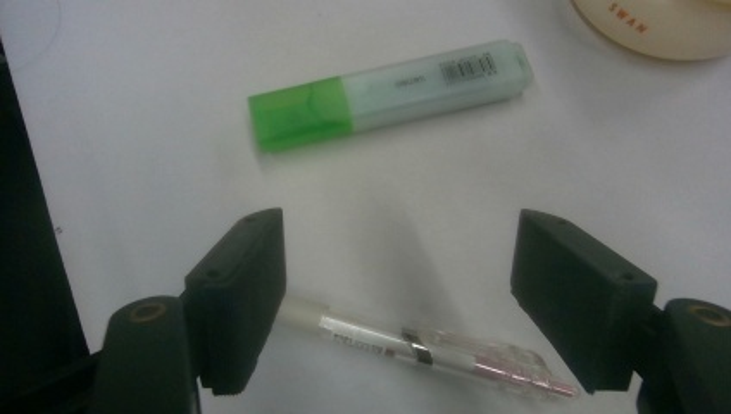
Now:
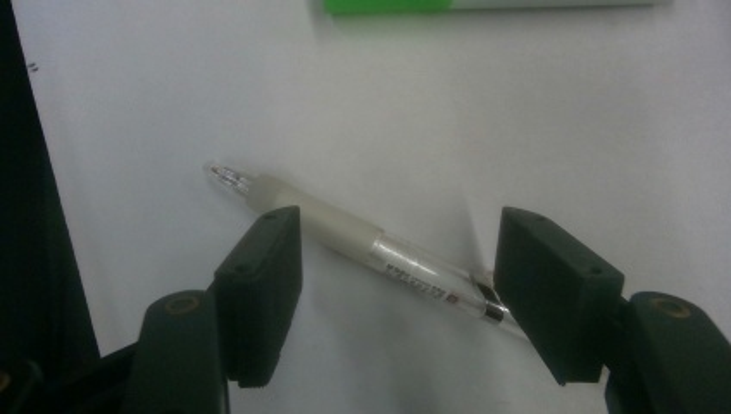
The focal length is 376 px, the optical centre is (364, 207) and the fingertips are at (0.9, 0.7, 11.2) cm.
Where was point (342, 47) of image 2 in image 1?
[281, 174]
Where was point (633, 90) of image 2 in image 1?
[509, 160]
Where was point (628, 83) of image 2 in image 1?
[503, 156]
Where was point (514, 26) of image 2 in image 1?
[407, 133]
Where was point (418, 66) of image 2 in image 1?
[340, 176]
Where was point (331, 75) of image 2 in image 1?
[276, 195]
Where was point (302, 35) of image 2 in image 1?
[250, 170]
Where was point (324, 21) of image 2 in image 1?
[266, 158]
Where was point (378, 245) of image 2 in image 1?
[325, 318]
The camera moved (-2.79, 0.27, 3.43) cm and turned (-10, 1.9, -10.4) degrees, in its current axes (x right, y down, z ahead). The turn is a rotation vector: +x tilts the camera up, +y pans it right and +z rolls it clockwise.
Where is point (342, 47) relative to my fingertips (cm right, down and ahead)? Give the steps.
Same point in image 1: (281, 174)
Lens distortion: small
Without the rotation = (281, 174) rotated by (10, -1.9, 10.4) degrees = (278, 89)
Shift in x = 278 - 342 = -64 px
Pixels from centre = 278 - 364 = -86 px
Depth = (focal length * move right - pixels from centre * move ahead) / shift = (376 * (-2.79) - (-86) * 3.43) / (-64) = (-1049.04 - (-294.98)) / (-64) = -754.06 / (-64) = 11.8 cm
Right of the camera = (x - centre x) * depth / focal length = (342 - 364) * 11.8 / 376 = -0.7 cm
Down from the camera = (y - centre y) * depth / focal length = (47 - 207) * 11.8 / 376 = -5.0 cm
From the fingertips = (right, down, depth) - fingertips = (-0.7, -5.0, 11.8) - (0.9, 0.7, 11.2) = (-1.6, -5.7, 0.6) cm
Would closing now pinch that exact spot? no
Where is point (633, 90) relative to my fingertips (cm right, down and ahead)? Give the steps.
Same point in image 1: (509, 160)
Lens distortion: small
Without the rotation = (509, 160) rotated by (10, -1.9, 10.4) degrees = (511, 119)
Shift in x = 511 - 633 = -122 px
Pixels from centre = 511 - 364 = 147 px
Depth = (focal length * move right - pixels from centre * move ahead) / shift = (376 * (-2.79) - 147 * 3.43) / (-122) = (-1049.04 - 504.21) / (-122) = -1553.25 / (-122) = 12.7 cm
Right of the camera = (x - centre x) * depth / focal length = (633 - 364) * 12.7 / 376 = 9.1 cm
Down from the camera = (y - centre y) * depth / focal length = (90 - 207) * 12.7 / 376 = -4.0 cm
From the fingertips = (right, down, depth) - fingertips = (9.1, -4.0, 12.7) - (0.9, 0.7, 11.2) = (8.2, -4.7, 1.5) cm
Would closing now pinch that exact spot? no
